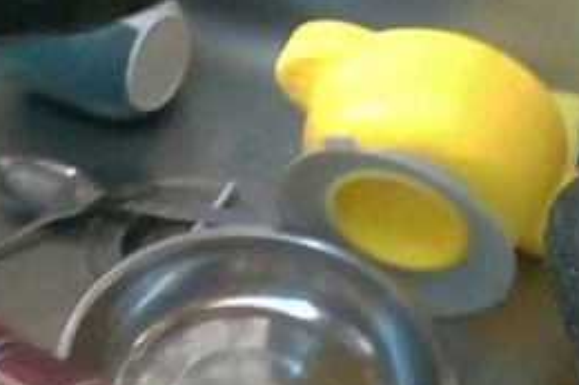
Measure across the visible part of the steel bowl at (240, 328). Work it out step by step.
True size ≈ 13.7 cm
Opposite edges: (87, 292), (449, 378)
Size in pixels = √((449 - 87)² + (378 - 292)²) = 372 px
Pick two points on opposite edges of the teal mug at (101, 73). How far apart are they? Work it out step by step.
True size ≈ 9.3 cm
Opposite edges: (28, 93), (190, 50)
Size in pixels = √((190 - 28)² + (93 - 50)²) = 168 px
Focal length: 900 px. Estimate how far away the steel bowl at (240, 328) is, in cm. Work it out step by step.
Depth = focal length · true size / size in pixels = 900 · 13.7 / 372 = 33.1 cm
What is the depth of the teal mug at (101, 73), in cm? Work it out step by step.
Depth = focal length · true size / size in pixels = 900 · 9.3 / 168 = 49.8 cm
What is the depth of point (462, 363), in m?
0.340
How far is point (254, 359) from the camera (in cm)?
34.2
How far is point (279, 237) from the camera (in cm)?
37.3
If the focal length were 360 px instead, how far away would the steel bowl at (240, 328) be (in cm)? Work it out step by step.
Depth = focal length · true size / size in pixels = 360 · 13.7 / 372 = 13.3 cm
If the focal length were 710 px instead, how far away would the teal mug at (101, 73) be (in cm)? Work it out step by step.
Depth = focal length · true size / size in pixels = 710 · 9.3 / 168 = 39.3 cm
